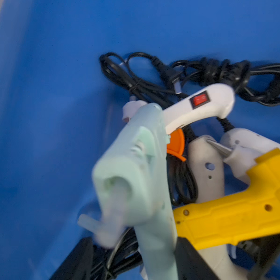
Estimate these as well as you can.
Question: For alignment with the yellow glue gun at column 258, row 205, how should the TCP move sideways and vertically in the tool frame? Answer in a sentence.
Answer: Shift it 0.095 metres to the right and 0.002 metres up.

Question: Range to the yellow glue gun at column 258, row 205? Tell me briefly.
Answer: 0.117 metres.

